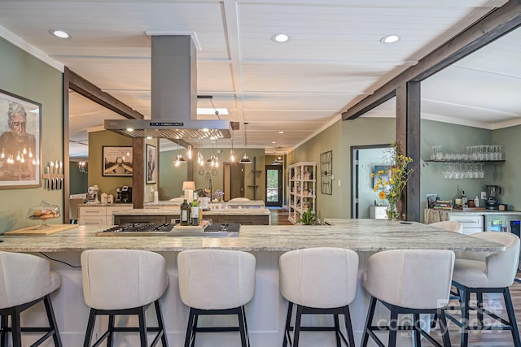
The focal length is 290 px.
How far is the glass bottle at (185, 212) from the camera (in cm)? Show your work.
Endpoints: (185, 199), (185, 225)
True size: about 23.9 cm
Apparent size = 225 - 199 = 26 px
Distance from the camera = focal length * true size / apparent size = 290 * 23.9 / 26 = 266.6 cm
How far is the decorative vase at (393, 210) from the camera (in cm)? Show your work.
Endpoints: (392, 202), (392, 220)
True size: about 21.9 cm
Apparent size = 220 - 202 = 18 px
Distance from the camera = focal length * true size / apparent size = 290 * 21.9 / 18 = 352.8 cm
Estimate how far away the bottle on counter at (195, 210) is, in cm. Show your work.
Endpoints: (194, 192), (194, 225)
True size: about 30.2 cm
Apparent size = 225 - 192 = 33 px
Distance from the camera = focal length * true size / apparent size = 290 * 30.2 / 33 = 265.4 cm
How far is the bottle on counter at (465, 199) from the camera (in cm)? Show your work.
Endpoints: (463, 189), (465, 208)
True size: about 32.2 cm
Apparent size = sqrt((465 - 463)^2 + (208 - 189)^2) = 19 px
Distance from the camera = focal length * true size / apparent size = 290 * 32.2 / 19 = 491.5 cm
